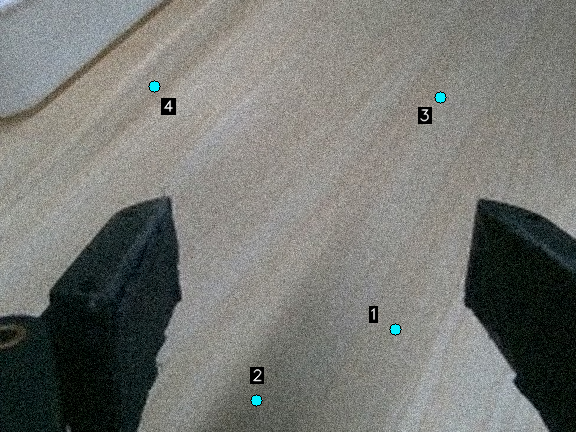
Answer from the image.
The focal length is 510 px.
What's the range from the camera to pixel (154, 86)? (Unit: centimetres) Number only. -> 20.0
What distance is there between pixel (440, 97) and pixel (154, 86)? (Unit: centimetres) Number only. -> 12.0
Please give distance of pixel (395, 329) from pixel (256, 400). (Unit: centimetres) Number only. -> 4.9
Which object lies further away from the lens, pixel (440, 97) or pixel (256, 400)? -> pixel (440, 97)
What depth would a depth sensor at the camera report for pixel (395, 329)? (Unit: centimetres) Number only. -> 16.4
